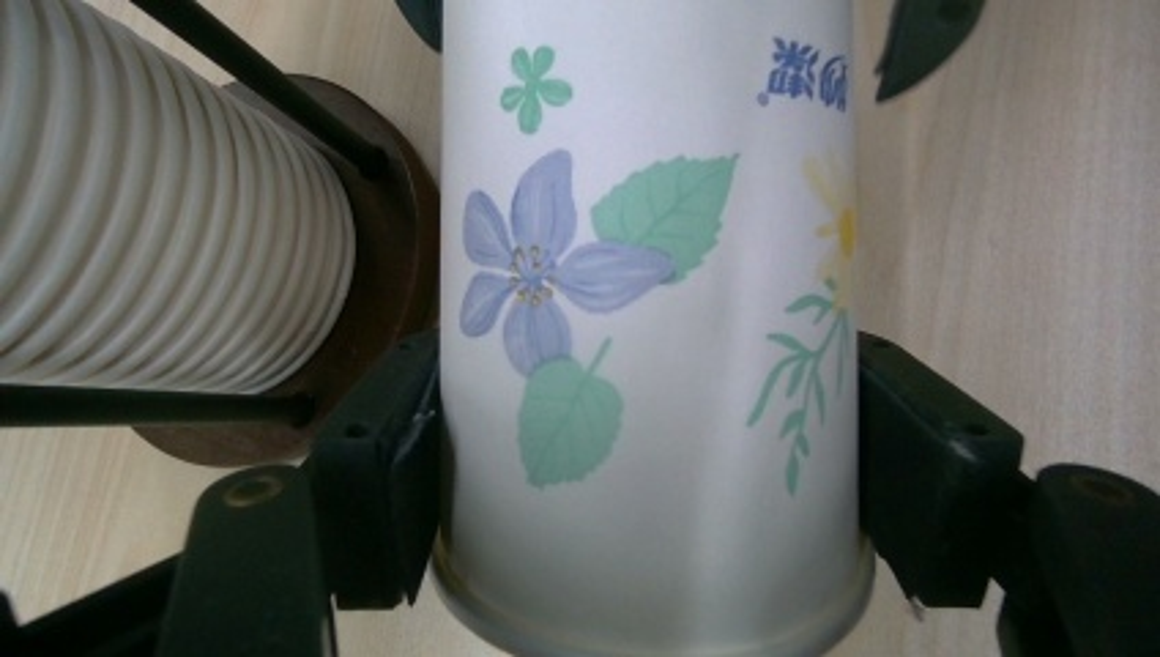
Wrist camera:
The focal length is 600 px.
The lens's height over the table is 13.7 cm.
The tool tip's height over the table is 2.5 cm.
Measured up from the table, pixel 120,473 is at 0.0 cm.
